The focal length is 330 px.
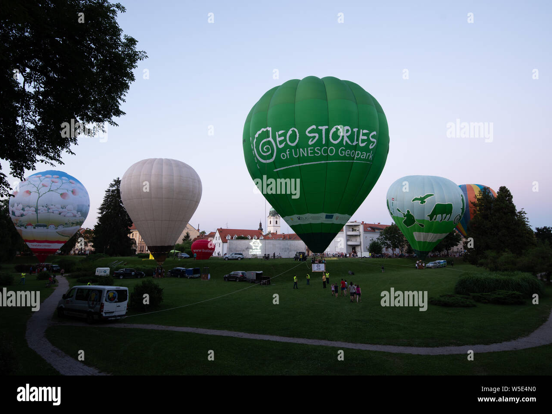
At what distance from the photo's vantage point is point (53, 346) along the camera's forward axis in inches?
518

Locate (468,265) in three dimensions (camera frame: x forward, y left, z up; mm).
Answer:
(56135, -32885, -10045)

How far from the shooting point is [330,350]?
41.7 ft

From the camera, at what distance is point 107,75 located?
1543cm

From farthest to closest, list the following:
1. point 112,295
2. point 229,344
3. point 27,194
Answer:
point 27,194 → point 112,295 → point 229,344

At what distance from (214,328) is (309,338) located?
5.02 m

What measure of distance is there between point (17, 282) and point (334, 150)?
38135 mm

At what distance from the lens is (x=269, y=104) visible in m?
23.5

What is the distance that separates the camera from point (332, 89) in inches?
885

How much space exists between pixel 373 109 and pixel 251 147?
9.12 meters

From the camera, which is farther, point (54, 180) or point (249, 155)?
point (54, 180)

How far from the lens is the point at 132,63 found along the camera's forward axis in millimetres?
15901

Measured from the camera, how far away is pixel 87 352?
40.3 ft

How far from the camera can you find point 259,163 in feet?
78.4

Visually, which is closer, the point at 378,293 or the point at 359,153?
the point at 359,153

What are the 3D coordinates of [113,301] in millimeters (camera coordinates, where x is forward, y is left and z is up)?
(18375, 9042, -5263)

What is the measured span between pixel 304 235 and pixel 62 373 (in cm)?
1612

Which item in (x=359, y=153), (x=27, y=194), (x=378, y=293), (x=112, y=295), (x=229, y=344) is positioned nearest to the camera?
(x=229, y=344)

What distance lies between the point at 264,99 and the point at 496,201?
33146 mm

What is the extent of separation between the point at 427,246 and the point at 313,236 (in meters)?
30.1

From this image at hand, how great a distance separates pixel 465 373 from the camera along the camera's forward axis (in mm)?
10171

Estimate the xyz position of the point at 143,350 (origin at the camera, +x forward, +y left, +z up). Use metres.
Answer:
(12.62, 5.07, -5.49)

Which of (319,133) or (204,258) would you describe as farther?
(204,258)
